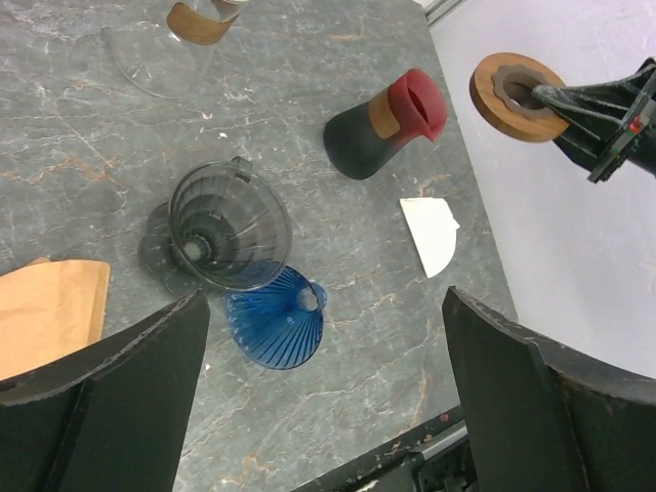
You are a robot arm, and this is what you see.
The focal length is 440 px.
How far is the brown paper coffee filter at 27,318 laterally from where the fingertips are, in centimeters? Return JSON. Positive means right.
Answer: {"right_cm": -20.7}
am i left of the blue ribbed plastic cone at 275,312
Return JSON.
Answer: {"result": false}
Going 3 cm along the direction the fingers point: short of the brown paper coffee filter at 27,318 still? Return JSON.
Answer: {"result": true}
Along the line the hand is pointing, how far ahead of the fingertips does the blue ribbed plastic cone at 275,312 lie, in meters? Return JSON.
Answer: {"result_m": 0.149}
